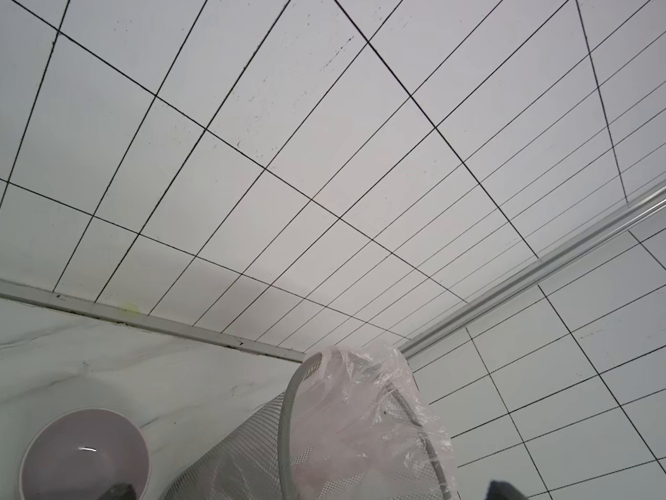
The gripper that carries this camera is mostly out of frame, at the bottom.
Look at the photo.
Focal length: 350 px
Find the distance between the purple bowl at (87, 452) and the camera. (in millimetres) Leave out the unit. 388
What's the horizontal offset of the purple bowl from the tool tip in this view, in millimetres? left 236
